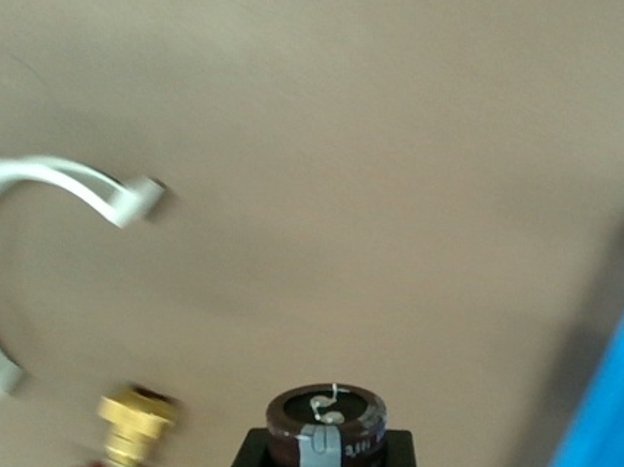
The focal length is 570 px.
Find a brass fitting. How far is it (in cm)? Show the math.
Position in the image: (139, 413)
Edges: (99, 408), (151, 445)
Span in pixels = sqrt((151 - 99)^2 + (445 - 408)^2) = 64 px
True span: about 4.1 cm
Depth = focal length * true span / span in pixels = 570 * 4.1 / 64 = 36.5 cm
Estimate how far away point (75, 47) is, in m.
0.32
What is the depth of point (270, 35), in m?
0.30
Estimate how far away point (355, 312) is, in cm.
33.1
